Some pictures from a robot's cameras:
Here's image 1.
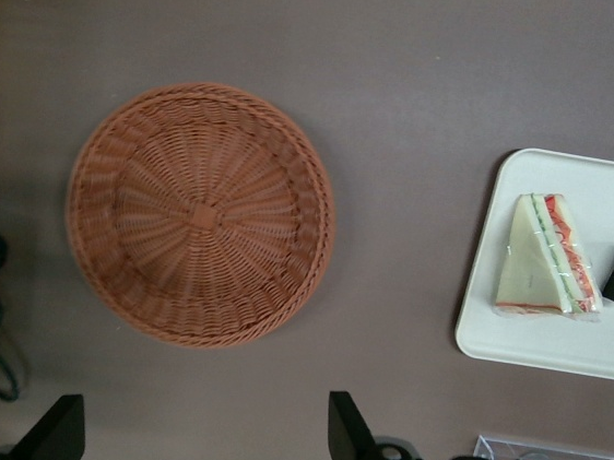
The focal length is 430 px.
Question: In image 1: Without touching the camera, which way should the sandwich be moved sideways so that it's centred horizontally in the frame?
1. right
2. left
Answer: 2. left

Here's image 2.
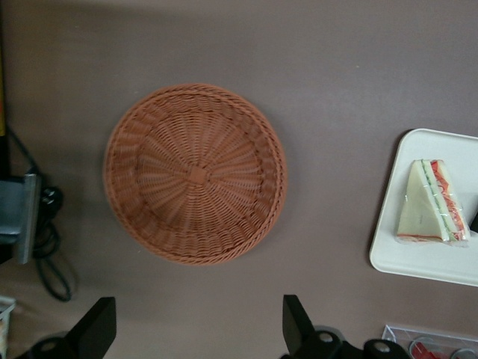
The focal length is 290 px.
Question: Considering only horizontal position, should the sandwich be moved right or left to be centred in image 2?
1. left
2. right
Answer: 1. left

